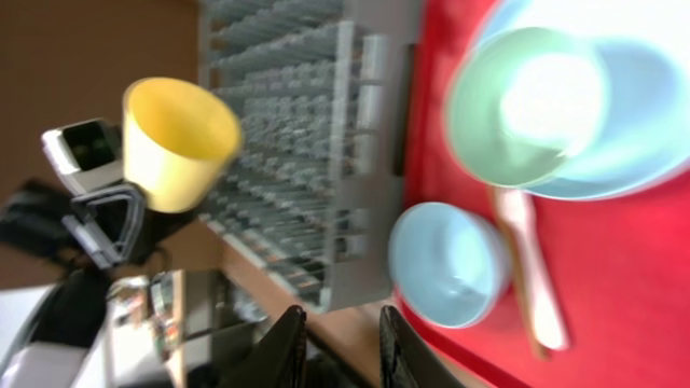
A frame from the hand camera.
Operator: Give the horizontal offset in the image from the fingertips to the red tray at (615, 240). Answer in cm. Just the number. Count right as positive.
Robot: 20.4
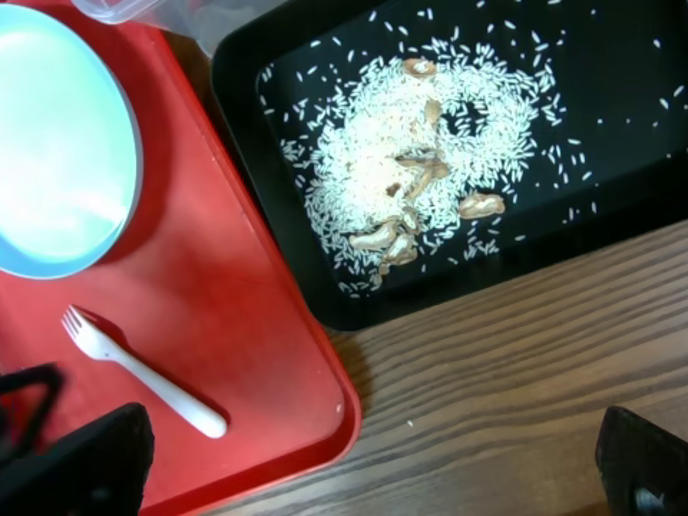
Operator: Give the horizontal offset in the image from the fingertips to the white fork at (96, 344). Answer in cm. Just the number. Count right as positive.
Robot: -21.7
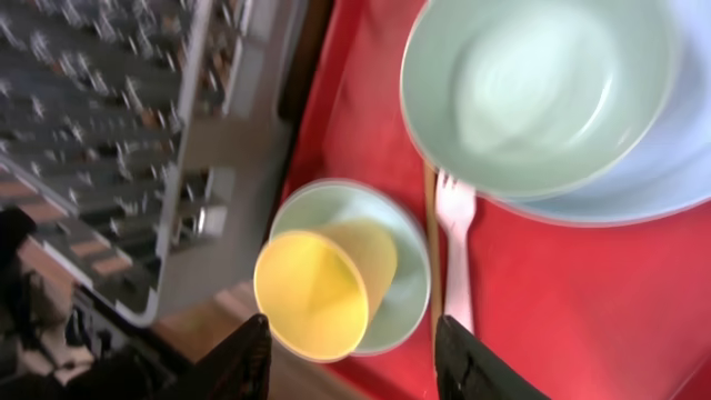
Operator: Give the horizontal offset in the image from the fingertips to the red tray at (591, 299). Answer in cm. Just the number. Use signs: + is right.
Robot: 14.8
